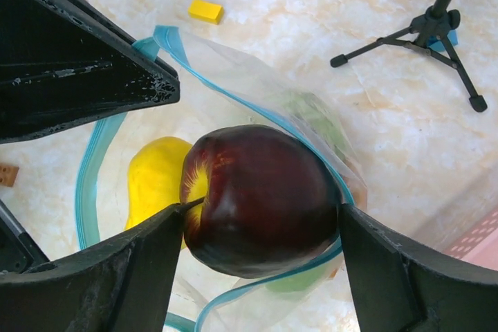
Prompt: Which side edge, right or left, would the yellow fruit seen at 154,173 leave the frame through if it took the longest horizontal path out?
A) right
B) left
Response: A) right

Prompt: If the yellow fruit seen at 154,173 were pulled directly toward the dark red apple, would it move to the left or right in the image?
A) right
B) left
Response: A) right

